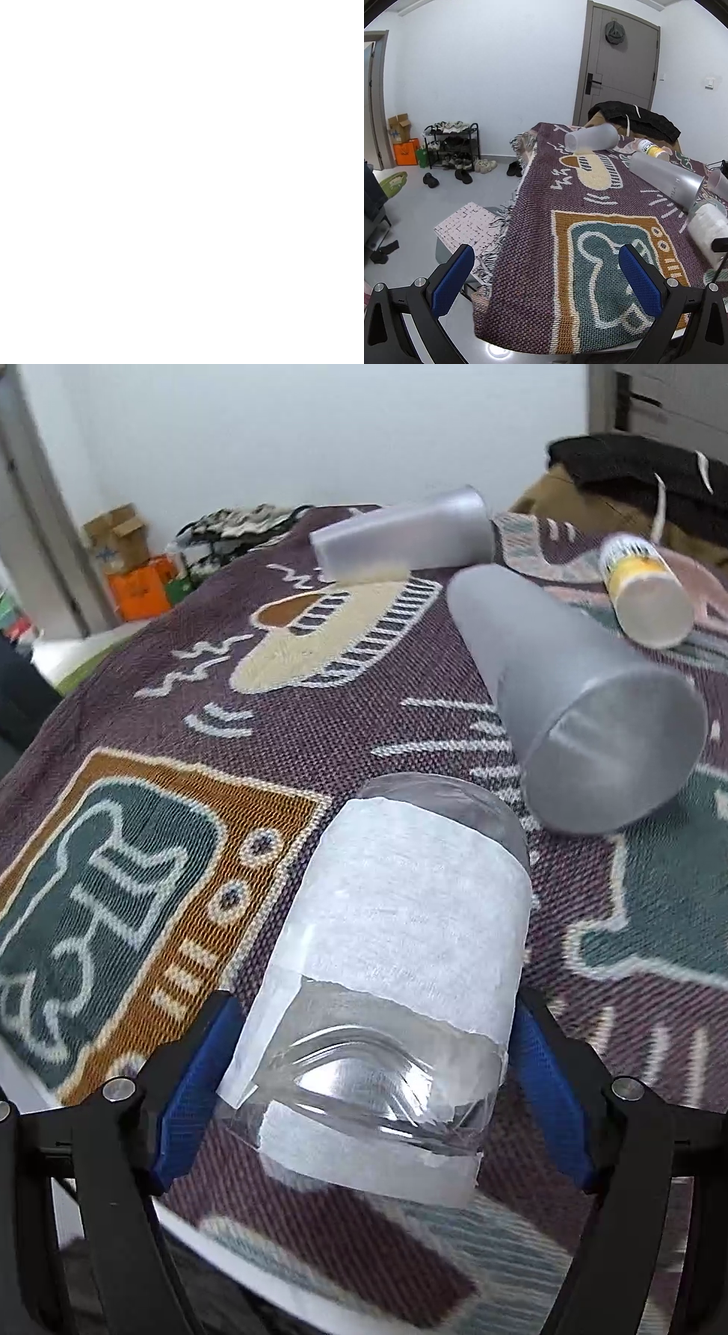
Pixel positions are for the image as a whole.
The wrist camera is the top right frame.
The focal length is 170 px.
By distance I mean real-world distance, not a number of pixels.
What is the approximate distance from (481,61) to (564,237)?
1907 mm

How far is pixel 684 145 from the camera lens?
3.613 ft

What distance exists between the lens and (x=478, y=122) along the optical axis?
173.2cm

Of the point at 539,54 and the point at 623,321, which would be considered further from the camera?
the point at 539,54

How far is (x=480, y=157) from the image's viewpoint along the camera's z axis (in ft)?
6.374

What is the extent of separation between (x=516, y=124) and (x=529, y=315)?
1837 mm

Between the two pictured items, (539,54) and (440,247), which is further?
(539,54)

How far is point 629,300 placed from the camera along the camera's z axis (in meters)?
0.128

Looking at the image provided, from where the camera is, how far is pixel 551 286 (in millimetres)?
140

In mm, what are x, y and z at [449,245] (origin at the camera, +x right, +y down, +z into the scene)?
(-331, 213, 494)

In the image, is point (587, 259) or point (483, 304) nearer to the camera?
point (483, 304)

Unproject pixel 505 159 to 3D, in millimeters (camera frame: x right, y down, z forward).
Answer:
(-473, -267, 1975)

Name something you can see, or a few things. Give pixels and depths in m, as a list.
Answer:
- blanket [572,238]: 0.202 m

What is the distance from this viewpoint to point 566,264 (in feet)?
0.546

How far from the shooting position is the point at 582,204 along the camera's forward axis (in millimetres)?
264

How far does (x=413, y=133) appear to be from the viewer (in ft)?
5.691

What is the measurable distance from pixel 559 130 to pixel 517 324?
537 millimetres

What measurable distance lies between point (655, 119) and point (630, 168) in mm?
577
